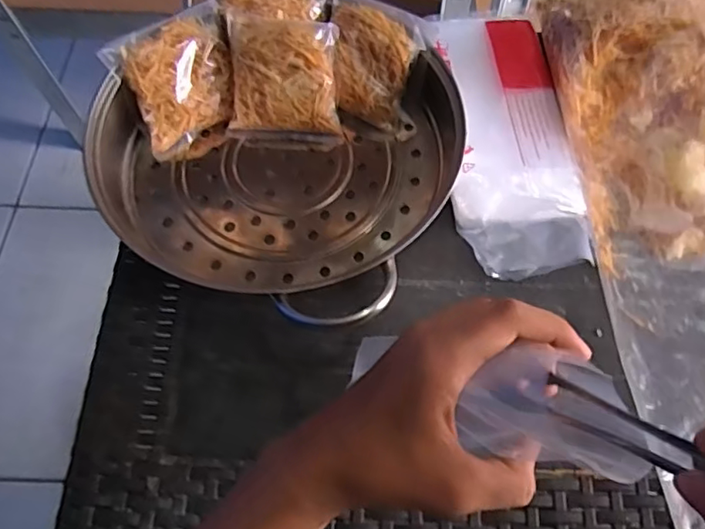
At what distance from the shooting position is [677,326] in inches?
16.33

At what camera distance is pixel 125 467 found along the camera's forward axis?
1.277 ft

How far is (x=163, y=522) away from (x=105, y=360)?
11.6 cm

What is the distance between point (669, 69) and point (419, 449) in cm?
35.7

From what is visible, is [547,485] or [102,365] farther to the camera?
[102,365]

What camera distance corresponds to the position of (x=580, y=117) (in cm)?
45.6

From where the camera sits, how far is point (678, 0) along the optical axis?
439mm

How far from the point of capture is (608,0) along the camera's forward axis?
1.532 feet

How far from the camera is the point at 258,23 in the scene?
460 millimetres

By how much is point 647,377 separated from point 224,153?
0.358 metres

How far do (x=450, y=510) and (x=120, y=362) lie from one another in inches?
10.09

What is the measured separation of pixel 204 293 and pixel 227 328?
3.2 centimetres

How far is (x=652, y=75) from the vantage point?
1.451 feet

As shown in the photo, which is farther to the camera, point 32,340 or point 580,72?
point 32,340

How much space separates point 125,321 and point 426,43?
0.997ft

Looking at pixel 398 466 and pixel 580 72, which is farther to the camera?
pixel 580 72

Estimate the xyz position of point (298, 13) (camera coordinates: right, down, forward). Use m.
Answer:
(-0.043, -0.203, 0.474)

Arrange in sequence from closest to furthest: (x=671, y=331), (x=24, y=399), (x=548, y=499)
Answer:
1. (x=548, y=499)
2. (x=671, y=331)
3. (x=24, y=399)

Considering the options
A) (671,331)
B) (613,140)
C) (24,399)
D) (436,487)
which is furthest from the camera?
(24,399)

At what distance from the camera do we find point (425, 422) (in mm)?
272

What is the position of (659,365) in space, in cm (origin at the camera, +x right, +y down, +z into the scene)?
(21.2, 7.0, 40.1)

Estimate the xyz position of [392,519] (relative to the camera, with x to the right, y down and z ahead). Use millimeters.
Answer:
(26, 156, 375)

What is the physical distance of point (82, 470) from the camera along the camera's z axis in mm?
394
